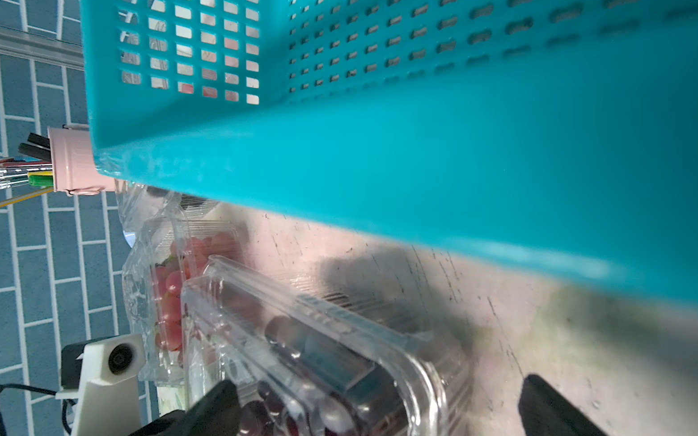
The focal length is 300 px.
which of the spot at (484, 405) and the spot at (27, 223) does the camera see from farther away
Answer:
the spot at (27, 223)
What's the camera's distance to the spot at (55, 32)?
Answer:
about 57.9 cm
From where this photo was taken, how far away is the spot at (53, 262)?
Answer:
about 59.7 cm
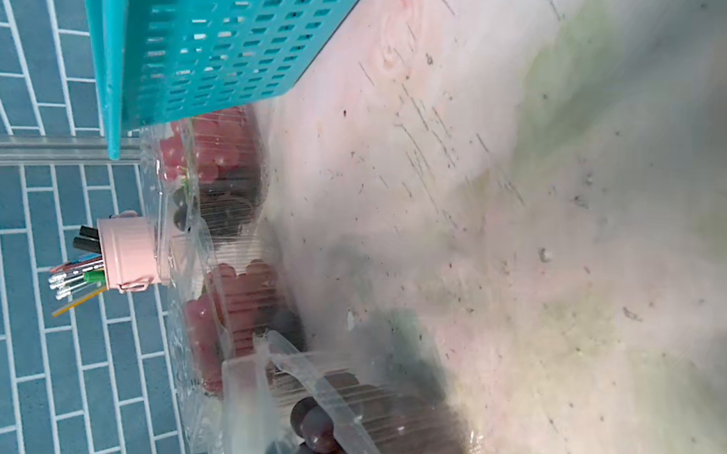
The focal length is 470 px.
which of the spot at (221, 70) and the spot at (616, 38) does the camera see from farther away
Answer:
the spot at (221, 70)
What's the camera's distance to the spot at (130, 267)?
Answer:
about 64.2 cm
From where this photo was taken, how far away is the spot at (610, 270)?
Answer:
about 12.6 cm
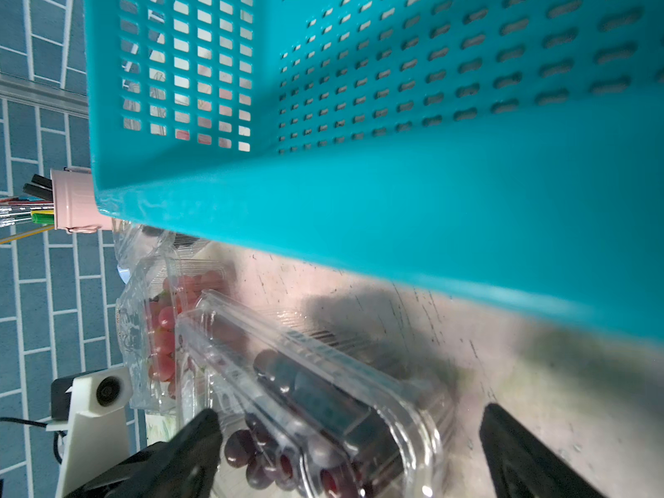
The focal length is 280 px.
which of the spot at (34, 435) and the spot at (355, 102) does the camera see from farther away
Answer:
the spot at (34, 435)
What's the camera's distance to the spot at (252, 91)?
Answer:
about 21.6 cm
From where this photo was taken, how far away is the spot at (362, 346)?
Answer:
about 16.7 cm
